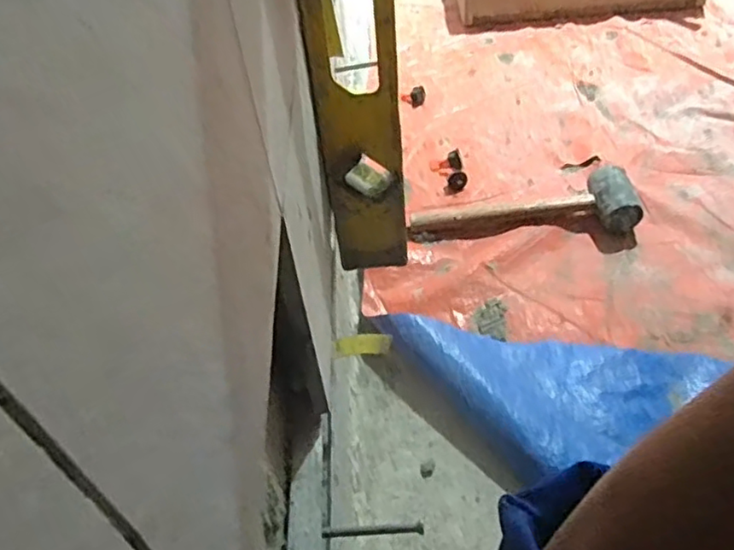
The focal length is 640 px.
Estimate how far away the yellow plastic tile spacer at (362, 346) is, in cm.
40.4
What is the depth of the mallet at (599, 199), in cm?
98.6
